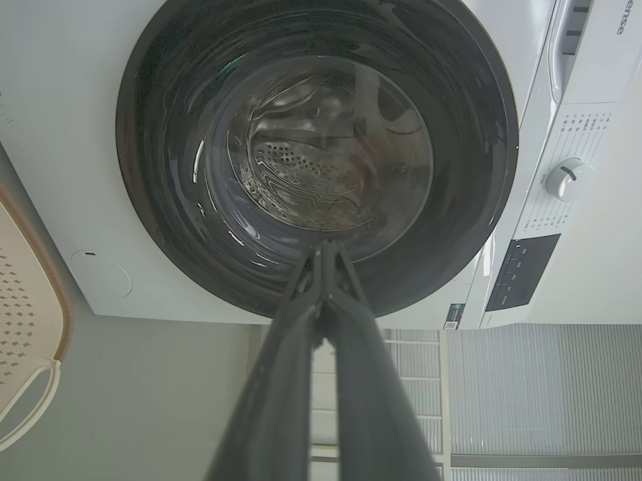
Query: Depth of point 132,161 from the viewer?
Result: 41.6 centimetres, roughly.
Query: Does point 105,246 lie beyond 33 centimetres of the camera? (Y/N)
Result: Y
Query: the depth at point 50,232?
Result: I'd say 54.5 centimetres.
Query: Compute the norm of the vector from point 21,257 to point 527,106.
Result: That's roughly 63.7 centimetres.
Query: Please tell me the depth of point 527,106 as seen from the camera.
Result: I'd say 37.4 centimetres.
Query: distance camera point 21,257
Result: Roughly 40.0 centimetres from the viewpoint.
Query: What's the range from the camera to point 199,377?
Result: 117.2 centimetres, roughly.
